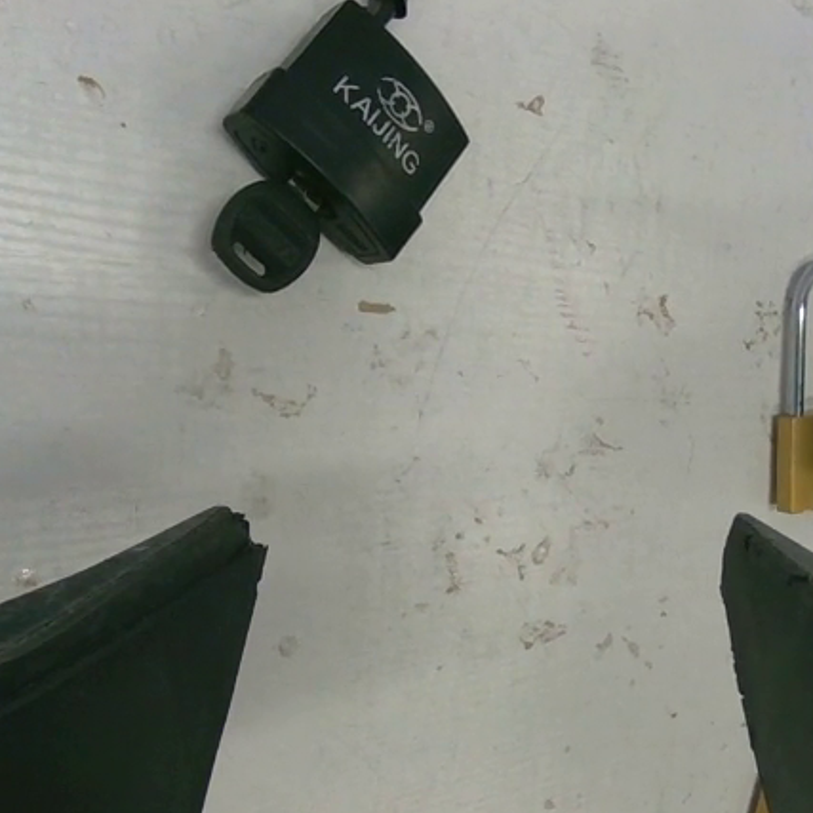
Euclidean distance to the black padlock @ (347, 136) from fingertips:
125 millimeters.
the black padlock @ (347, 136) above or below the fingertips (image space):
Above.
